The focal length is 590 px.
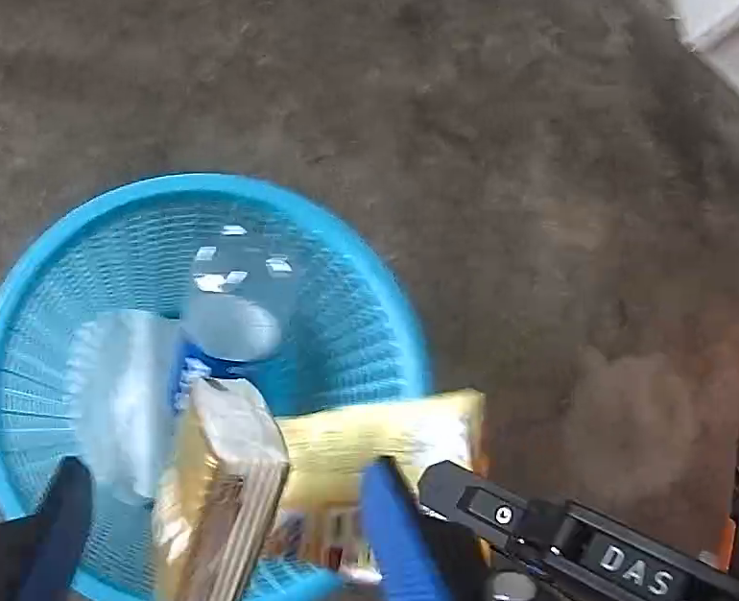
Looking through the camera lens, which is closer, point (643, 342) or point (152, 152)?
point (152, 152)

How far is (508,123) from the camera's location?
733 millimetres

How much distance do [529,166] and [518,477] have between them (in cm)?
37.5

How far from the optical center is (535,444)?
633 millimetres

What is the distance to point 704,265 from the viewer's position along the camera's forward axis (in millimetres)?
843

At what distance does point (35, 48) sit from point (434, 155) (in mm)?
463

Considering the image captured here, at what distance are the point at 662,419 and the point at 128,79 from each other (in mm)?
779

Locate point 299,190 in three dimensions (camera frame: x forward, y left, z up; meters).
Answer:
(0.594, 0.069, 0.112)

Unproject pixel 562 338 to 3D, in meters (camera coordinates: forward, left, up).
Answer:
(0.680, -0.234, -0.042)

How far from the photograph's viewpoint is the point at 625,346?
72.3cm

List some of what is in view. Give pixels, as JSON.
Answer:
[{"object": "gold box", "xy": [221, 510]}, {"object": "wrapper", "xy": [403, 443]}]

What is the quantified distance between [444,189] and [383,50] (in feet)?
0.630

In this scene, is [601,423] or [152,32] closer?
[152,32]

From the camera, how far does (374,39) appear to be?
0.687 meters

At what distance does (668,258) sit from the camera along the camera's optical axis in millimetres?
804

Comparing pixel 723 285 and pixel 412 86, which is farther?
pixel 723 285

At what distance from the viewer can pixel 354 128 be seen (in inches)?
25.14

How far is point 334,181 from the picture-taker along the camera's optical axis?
0.611 meters
